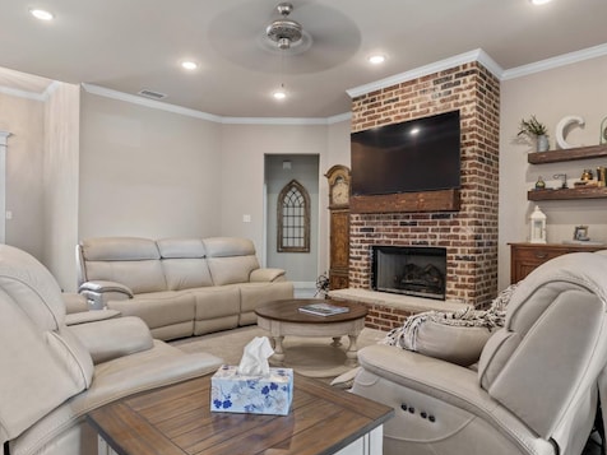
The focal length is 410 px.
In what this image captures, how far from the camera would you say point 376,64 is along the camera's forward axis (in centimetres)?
411

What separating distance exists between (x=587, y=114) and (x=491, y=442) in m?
3.72

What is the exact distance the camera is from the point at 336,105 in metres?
5.50

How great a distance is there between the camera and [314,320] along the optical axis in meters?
2.76

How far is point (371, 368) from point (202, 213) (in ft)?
16.3

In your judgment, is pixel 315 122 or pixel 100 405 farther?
pixel 315 122

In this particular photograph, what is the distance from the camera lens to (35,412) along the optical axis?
1145 millimetres

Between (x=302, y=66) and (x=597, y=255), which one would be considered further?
(x=302, y=66)

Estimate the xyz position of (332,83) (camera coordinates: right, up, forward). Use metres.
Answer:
(0.33, 1.63, 4.67)

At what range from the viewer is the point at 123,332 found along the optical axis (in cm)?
199

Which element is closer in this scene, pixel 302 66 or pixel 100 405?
pixel 100 405

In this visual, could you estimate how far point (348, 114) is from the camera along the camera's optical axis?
5854mm

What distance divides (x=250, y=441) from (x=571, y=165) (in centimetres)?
408

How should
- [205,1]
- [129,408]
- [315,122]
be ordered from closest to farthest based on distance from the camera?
[129,408]
[205,1]
[315,122]

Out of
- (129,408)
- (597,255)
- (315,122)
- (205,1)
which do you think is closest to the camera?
(129,408)

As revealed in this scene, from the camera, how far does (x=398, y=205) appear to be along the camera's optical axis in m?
4.37

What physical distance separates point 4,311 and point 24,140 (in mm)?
5911

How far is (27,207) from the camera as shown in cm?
591

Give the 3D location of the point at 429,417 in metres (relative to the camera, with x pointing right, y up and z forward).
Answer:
(0.43, -0.65, 1.37)

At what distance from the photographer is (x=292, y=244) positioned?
736 centimetres

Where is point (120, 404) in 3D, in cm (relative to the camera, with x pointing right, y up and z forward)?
(-53, -51, 116)

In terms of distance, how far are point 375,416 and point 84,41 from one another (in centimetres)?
403

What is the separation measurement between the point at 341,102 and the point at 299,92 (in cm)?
66
